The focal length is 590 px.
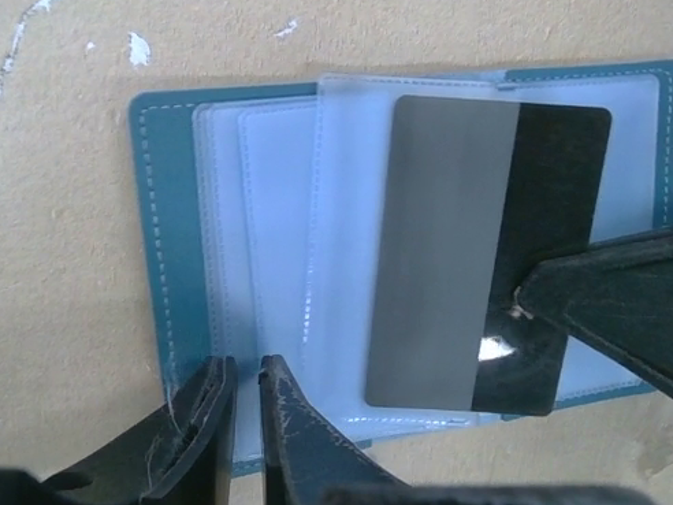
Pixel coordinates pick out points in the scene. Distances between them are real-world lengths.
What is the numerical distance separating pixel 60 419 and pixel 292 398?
0.246ft

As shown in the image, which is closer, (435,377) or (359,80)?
(359,80)

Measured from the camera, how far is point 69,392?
14.4 centimetres

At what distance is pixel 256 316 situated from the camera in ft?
0.513

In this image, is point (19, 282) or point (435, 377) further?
point (435, 377)

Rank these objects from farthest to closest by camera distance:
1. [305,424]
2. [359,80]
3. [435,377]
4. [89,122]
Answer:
[435,377] → [359,80] → [89,122] → [305,424]

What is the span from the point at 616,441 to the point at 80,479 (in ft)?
0.641

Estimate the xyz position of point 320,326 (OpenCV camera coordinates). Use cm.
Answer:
(-0.5, 2.0, 16.3)

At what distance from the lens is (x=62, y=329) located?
14.0cm

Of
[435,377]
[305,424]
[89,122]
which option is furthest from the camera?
[435,377]

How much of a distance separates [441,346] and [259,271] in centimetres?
5.9

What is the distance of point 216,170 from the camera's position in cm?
14.6

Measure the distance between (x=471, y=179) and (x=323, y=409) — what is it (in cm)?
7.7

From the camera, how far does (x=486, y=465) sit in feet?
0.635

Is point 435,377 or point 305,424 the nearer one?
point 305,424

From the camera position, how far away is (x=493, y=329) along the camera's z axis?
0.178m

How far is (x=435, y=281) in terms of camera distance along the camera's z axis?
17.0cm

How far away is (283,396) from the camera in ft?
0.356

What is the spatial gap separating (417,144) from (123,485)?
12.1 centimetres

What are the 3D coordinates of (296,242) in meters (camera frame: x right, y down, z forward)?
(-0.011, -0.002, 0.156)

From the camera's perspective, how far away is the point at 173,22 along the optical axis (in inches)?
5.41

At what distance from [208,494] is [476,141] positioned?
0.116 metres

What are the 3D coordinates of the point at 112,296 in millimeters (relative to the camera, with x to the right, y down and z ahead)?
(-57, 11, 143)
